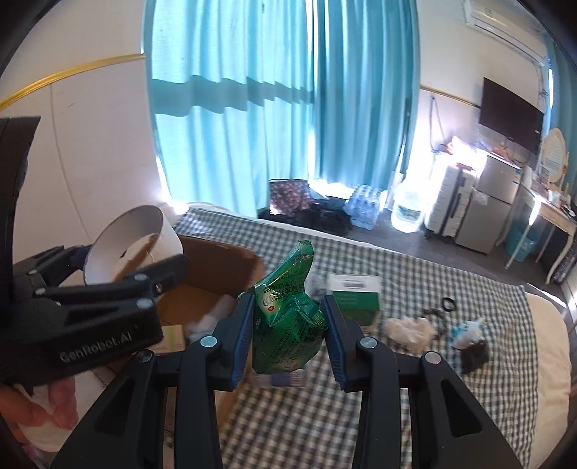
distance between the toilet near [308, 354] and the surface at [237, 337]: No toilet in view.
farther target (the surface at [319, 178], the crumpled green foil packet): The surface at [319, 178].
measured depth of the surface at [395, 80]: 131 cm.
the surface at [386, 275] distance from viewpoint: 45 cm.
